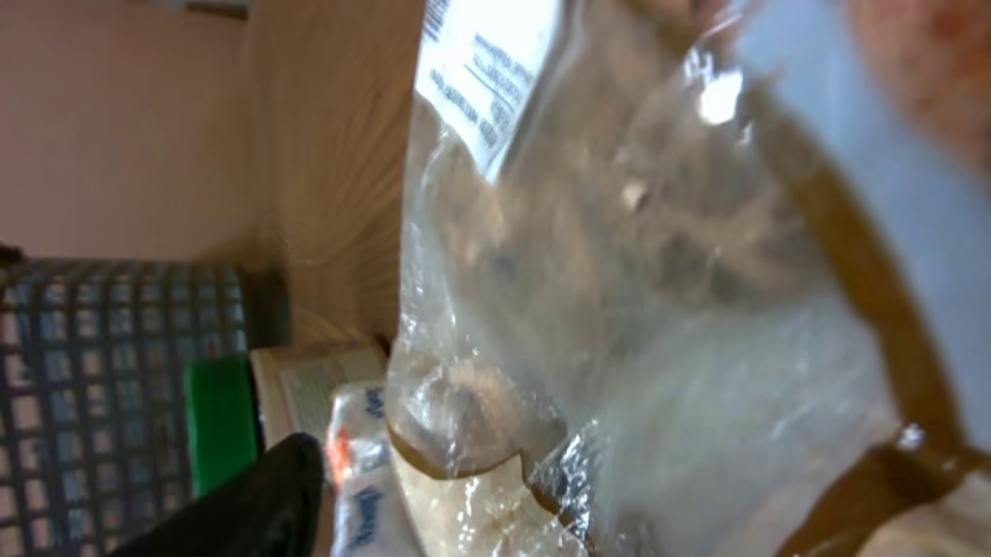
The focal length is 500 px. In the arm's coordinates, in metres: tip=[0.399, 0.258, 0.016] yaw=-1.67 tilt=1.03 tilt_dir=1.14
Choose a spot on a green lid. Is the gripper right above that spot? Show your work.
Green lid: at (222, 416)
Going straight down, the gripper lands at: (604, 424)
Error right in the image ~ -0.160 m
Error up in the image ~ -0.045 m
Image right, in the arm's axes = (cos(yaw), sin(yaw)) = (cos(-1.67), sin(-1.67)) = (-0.099, -0.995)
Image up, in the arm's axes = (-sin(yaw), cos(yaw)) = (0.995, -0.099)
Move = error right * image right + error up * image up = -0.160 * (-0.099, -0.995) + (-0.045) * (0.995, -0.099) = (-0.029, 0.164) m
Goal = tip + move = (0.399, 0.258) + (-0.029, 0.164) = (0.370, 0.422) m
Length of the move = sqrt((-0.029)**2 + 0.164**2) = 0.167 m
Lined up (within 0.02 m)? 0.167 >= 0.02, so no
